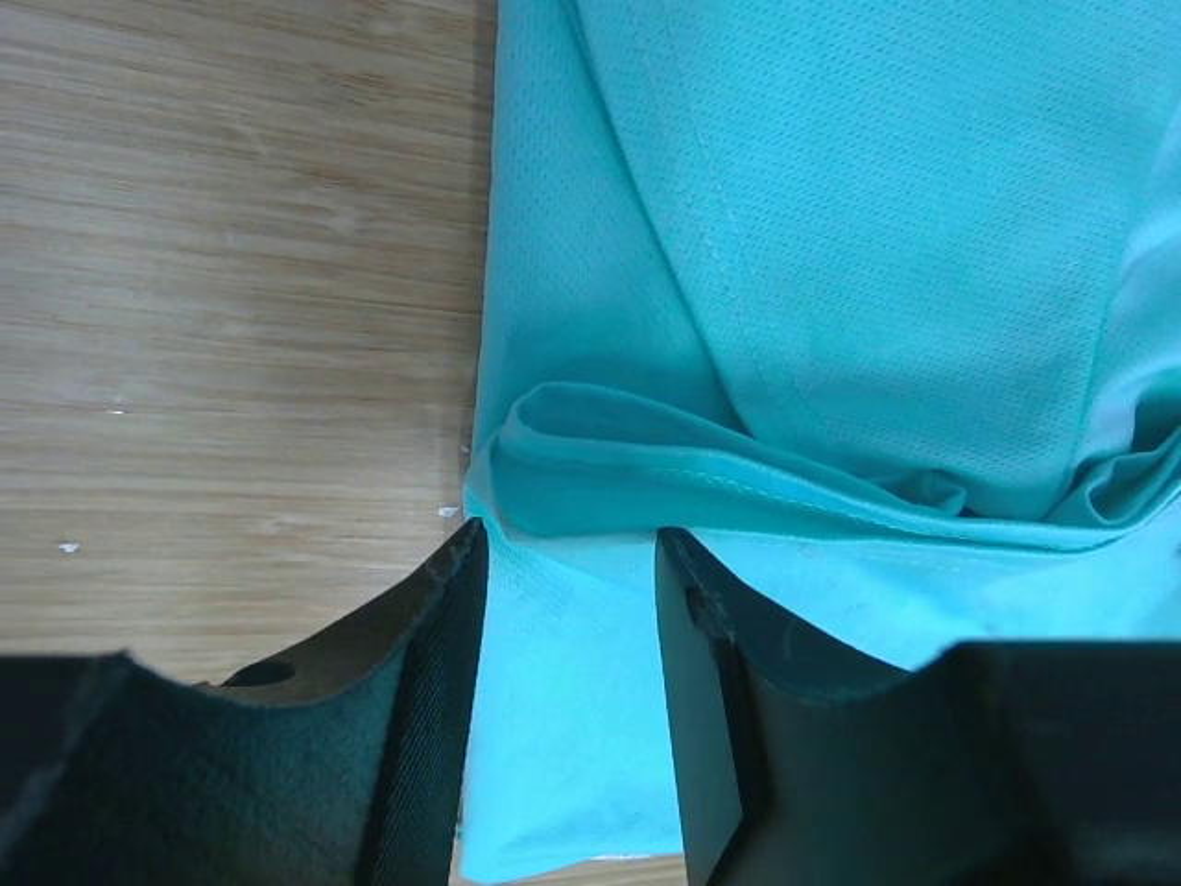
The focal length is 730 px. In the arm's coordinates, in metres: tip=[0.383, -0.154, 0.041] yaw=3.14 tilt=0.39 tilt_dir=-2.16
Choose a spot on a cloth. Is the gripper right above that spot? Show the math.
Cloth: pixel (835, 296)
Where the gripper would land: (566, 507)
Gap right in the picture ≈ 0.061 m
Gap up in the picture ≈ 0.040 m
Picture right, in the arm's axes = (cos(yaw), sin(yaw)) = (cos(3.14), sin(3.14)) = (-1.000, 0.002)
Picture up, in the arm's axes = (-sin(yaw), cos(yaw)) = (-0.002, -1.000)
Move = gap right × picture right + gap up × picture up = 0.061 × (-1.000, 0.002) + 0.040 × (-0.002, -1.000) = (-0.061, -0.040) m
New position = tip + move = (0.383, -0.154) + (-0.061, -0.040) = (0.322, -0.194) m
Distance to move = √((-0.061)² + (-0.040)²) = 0.073 m
Lined up (within 0.02 m)? 0.073 ≥ 0.02, so no
